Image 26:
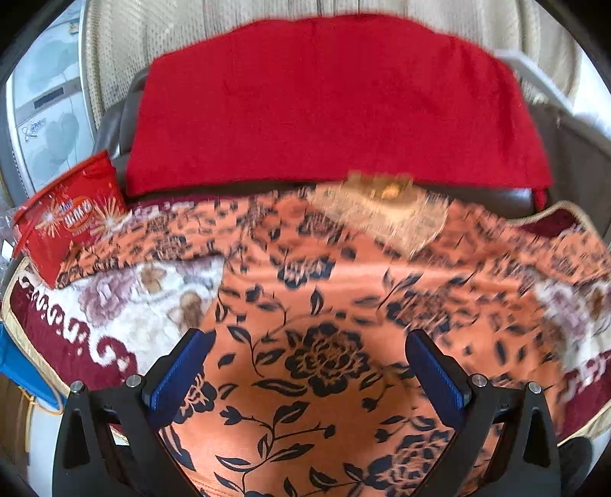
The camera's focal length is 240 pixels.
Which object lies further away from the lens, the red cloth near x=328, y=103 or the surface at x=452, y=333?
The red cloth near x=328, y=103 lies farther out.

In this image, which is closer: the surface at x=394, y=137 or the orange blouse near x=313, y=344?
Should be the orange blouse near x=313, y=344.

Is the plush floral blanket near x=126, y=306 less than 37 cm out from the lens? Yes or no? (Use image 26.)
yes

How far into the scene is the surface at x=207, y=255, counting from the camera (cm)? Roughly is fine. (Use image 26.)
Looks like 31 cm.

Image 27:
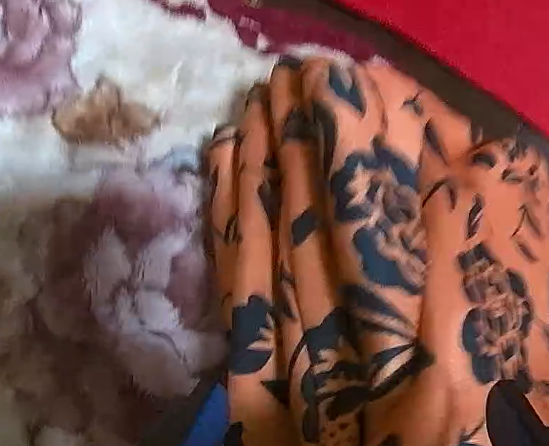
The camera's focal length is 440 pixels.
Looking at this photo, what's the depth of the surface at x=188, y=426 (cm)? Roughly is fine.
I'd estimate 9 cm.

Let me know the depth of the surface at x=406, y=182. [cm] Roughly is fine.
Estimated at 15 cm.

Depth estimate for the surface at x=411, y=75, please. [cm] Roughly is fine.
It's roughly 41 cm from the lens.

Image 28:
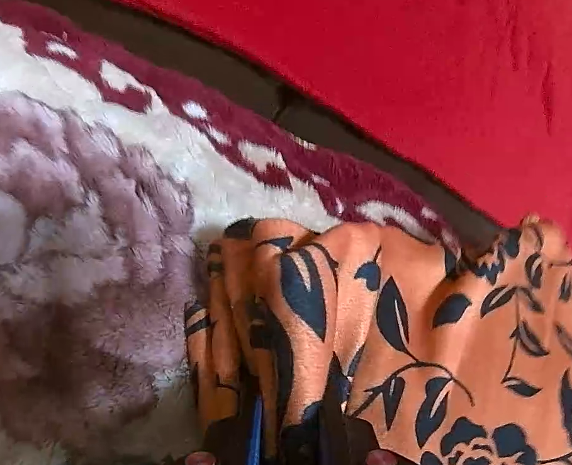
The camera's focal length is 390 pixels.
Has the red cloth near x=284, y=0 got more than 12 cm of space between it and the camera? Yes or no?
yes

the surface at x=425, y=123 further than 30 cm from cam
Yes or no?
yes

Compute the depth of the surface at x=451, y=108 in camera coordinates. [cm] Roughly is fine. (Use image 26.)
39 cm.

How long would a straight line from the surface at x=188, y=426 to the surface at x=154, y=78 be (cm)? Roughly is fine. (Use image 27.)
~18 cm

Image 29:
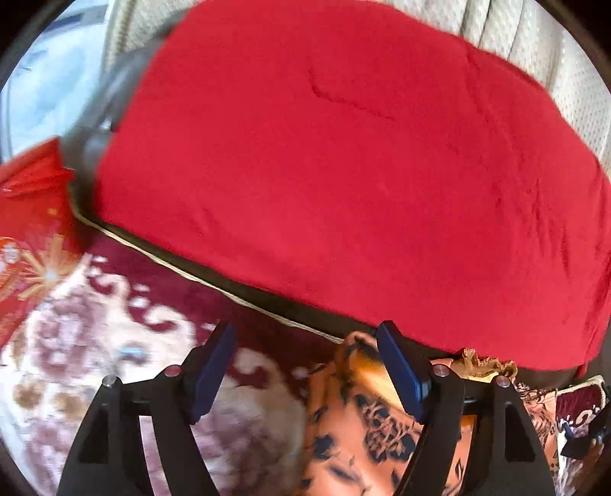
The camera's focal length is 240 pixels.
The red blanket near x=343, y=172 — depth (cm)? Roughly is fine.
24 cm from the camera.

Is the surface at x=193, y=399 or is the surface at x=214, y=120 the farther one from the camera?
The surface at x=214, y=120, by depth.

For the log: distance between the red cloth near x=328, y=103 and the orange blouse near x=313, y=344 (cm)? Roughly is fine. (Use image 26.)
It comes to 48 cm.

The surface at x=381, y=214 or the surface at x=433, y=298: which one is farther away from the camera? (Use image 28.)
The surface at x=381, y=214 is more distant.

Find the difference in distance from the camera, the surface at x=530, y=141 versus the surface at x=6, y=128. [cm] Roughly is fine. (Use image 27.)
Around 30 cm, I think.

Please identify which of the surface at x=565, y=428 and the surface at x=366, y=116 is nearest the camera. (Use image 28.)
Looks like the surface at x=565, y=428.

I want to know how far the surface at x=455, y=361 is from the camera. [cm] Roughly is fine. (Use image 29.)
22 cm or so.

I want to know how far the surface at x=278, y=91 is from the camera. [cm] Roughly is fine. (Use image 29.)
The surface at x=278, y=91 sits about 23 cm away.

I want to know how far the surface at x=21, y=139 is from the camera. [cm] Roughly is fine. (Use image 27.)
It's 17 cm away.

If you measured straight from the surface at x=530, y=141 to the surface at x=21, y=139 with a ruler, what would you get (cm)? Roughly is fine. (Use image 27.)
Looks like 52 cm.

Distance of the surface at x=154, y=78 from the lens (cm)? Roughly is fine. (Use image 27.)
Maybe 22 cm.

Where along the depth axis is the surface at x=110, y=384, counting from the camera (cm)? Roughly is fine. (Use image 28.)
Approximately 10 cm.

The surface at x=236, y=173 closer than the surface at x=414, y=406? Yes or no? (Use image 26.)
no

